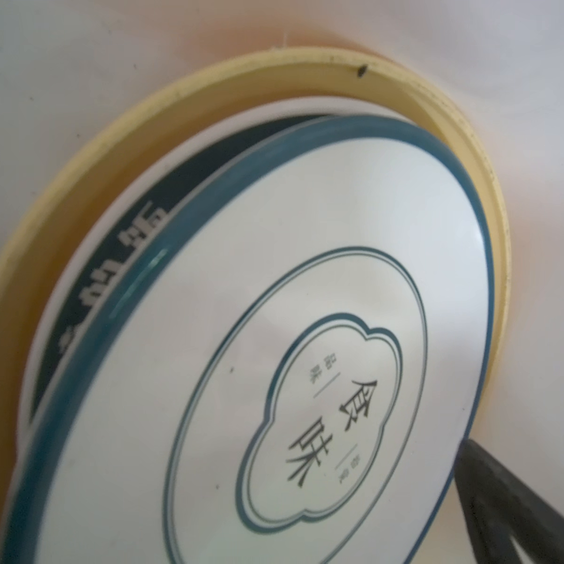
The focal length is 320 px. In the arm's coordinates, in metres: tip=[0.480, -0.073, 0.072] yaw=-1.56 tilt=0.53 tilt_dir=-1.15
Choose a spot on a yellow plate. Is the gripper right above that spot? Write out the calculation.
Yellow plate: at (255, 79)
Where the gripper would land: (286, 440)
Offset right in the image ~ -0.005 m
Offset up in the image ~ 0.097 m
Image right, in the arm's axes = (cos(yaw), sin(yaw)) = (cos(-1.56), sin(-1.56)) = (0.011, -1.000)
Image up, in the arm's axes = (-sin(yaw), cos(yaw)) = (1.000, 0.011)
Move = offset right * image right + offset up * image up = -0.005 * (0.011, -1.000) + 0.097 * (1.000, 0.011) = (0.097, 0.006) m
Target = tip + move = (0.480, -0.073) + (0.097, 0.006) = (0.577, -0.067) m
Length of the move = sqrt(0.097**2 + 0.006**2) = 0.097 m
Lined up (within 0.02 m)? 0.097 >= 0.02, so no
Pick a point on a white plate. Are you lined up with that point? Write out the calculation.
White plate: at (255, 414)
Where the gripper would land: (286, 440)
Offset right in the image ~ -0.010 m
Offset up in the image ~ 0.013 m
Image right, in the arm's axes = (cos(yaw), sin(yaw)) = (cos(-1.56), sin(-1.56)) = (0.011, -1.000)
Image up, in the arm's axes = (-sin(yaw), cos(yaw)) = (1.000, 0.011)
Move = offset right * image right + offset up * image up = -0.010 * (0.011, -1.000) + 0.013 * (1.000, 0.011) = (0.013, 0.010) m
Target = tip + move = (0.480, -0.073) + (0.013, 0.010) = (0.493, -0.063) m
Length of the move = sqrt(0.013**2 + 0.010**2) = 0.016 m
Lined up (within 0.02 m)? 0.016 < 0.02, so yes
